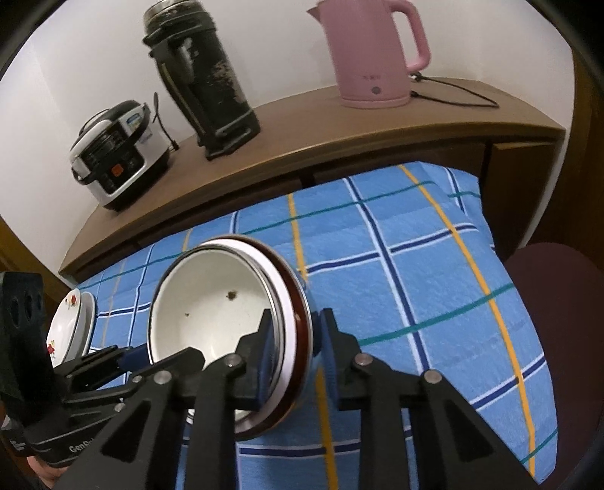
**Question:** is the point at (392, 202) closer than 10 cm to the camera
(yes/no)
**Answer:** no

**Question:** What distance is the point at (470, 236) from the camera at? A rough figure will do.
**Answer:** roughly 18 cm

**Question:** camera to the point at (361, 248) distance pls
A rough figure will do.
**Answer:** roughly 22 cm

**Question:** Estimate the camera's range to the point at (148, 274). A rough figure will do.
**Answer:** roughly 29 cm

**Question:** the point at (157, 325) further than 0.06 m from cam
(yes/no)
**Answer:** yes

